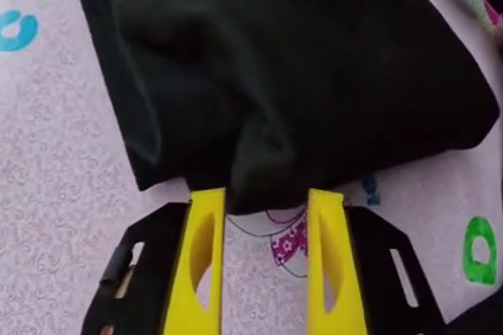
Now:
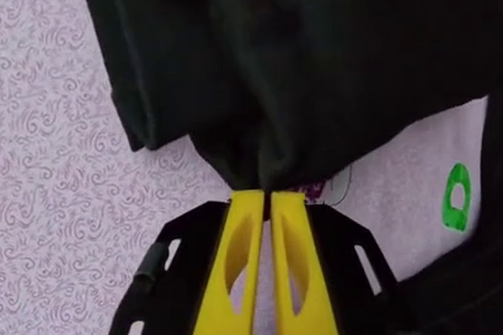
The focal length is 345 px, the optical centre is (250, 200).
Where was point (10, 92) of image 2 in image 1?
[46, 169]
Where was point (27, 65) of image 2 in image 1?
[60, 149]
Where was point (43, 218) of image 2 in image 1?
[67, 267]
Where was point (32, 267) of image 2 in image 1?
[55, 307]
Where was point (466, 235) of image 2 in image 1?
[495, 288]
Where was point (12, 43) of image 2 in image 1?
[49, 132]
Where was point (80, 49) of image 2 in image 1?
[101, 137]
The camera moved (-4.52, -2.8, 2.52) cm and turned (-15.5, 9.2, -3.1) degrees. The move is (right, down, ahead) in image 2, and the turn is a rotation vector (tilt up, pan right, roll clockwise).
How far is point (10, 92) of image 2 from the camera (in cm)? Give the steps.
Same point in image 1: (46, 169)
Lens distortion: too large to triangulate
Estimated depth ≈ 15.6 cm
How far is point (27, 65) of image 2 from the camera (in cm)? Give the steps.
Same point in image 1: (60, 149)
Lens distortion: too large to triangulate
Estimated depth ≈ 15.9 cm
